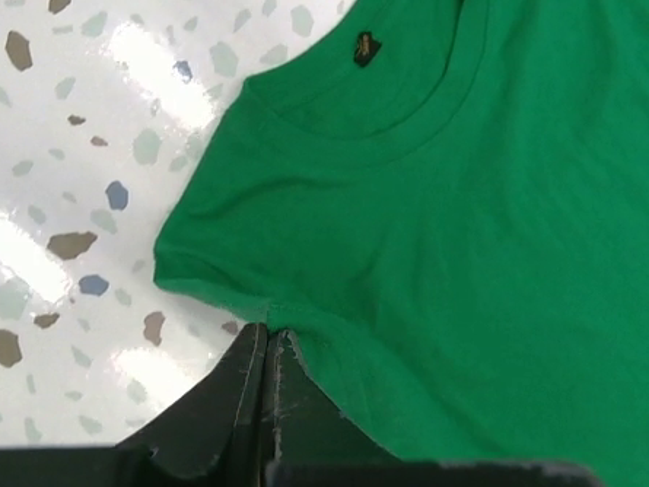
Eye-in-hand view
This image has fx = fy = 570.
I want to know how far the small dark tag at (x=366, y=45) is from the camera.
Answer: approximately 328 millimetres
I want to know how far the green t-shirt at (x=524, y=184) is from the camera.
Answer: approximately 354 millimetres
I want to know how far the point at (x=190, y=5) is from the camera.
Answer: approximately 314 millimetres
